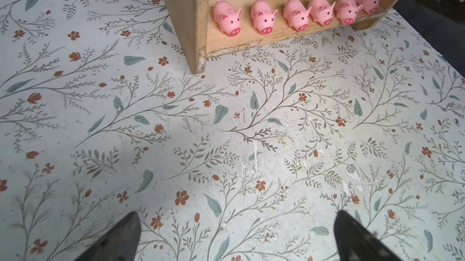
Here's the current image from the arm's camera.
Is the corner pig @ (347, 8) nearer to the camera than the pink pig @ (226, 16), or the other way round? pink pig
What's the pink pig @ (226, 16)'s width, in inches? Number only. 1.6
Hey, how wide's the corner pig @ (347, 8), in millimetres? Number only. 40
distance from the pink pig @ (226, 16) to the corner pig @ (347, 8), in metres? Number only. 0.213
